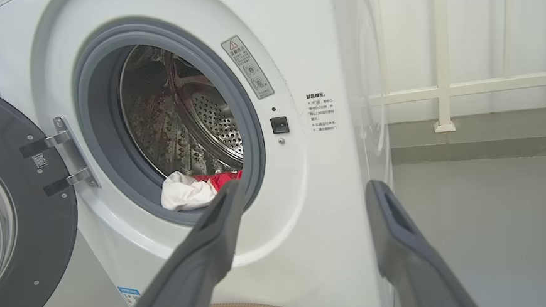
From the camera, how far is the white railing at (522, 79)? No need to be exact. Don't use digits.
ninety-one centimetres
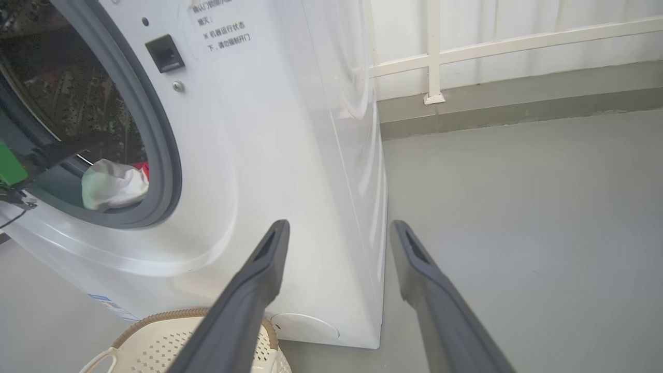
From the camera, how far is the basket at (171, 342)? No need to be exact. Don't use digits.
thirty-nine centimetres
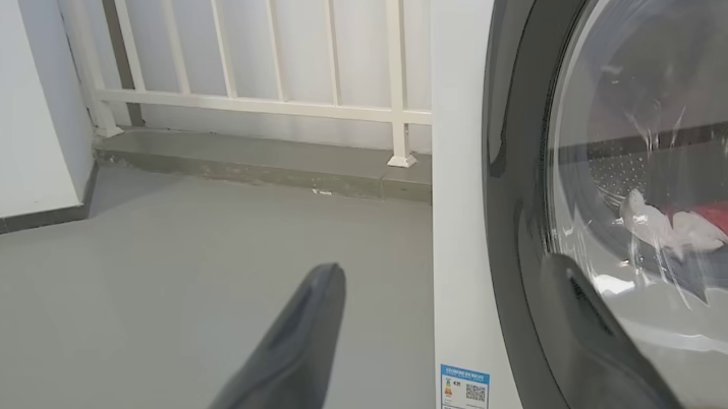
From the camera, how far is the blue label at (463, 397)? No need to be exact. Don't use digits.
sixty-three centimetres
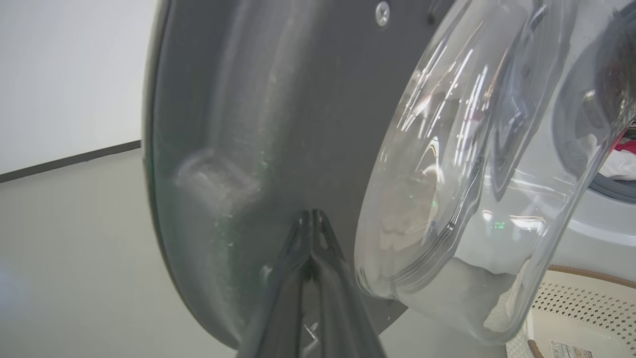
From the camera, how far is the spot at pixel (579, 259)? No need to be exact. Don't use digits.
forty-two centimetres
